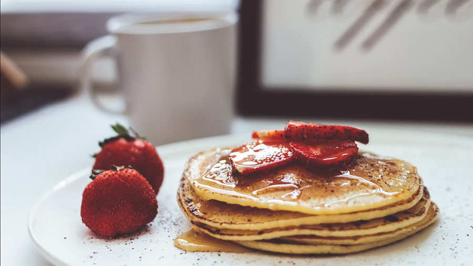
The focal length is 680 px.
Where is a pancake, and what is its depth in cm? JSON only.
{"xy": [267, 215], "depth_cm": 31.1}
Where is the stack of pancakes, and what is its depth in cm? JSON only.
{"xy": [305, 203], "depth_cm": 30.5}
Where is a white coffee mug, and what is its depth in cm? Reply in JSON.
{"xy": [171, 72], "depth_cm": 45.2}
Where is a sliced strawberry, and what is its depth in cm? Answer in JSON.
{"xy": [323, 132], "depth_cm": 33.8}
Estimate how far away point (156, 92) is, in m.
0.457
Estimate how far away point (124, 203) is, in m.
0.326
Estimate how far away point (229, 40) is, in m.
0.470
